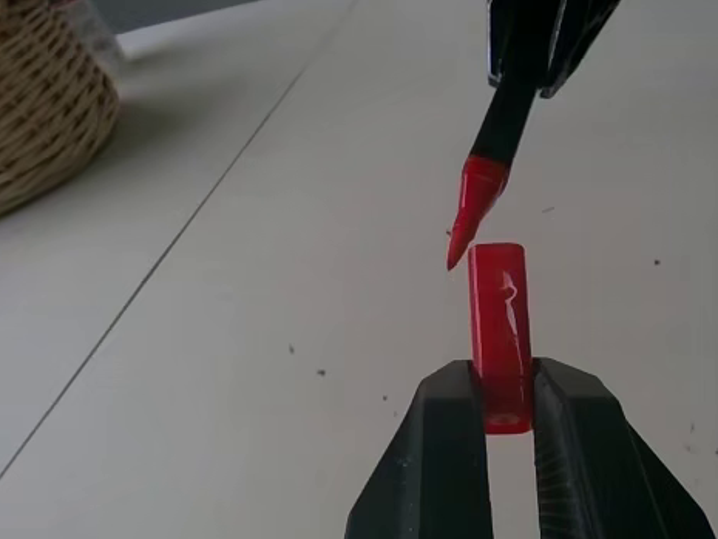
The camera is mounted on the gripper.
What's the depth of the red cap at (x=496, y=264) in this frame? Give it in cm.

10.7 cm

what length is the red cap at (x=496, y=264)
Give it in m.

0.033 m

